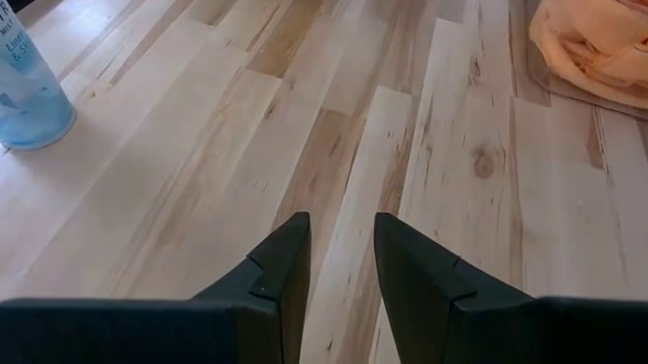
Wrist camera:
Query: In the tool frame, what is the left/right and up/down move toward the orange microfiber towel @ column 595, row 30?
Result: right by 0.256 m and up by 0.065 m
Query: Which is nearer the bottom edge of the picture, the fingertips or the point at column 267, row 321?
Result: the point at column 267, row 321
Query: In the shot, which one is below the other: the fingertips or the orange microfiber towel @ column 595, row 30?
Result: the fingertips
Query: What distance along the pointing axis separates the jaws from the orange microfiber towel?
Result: approx. 0.263 m
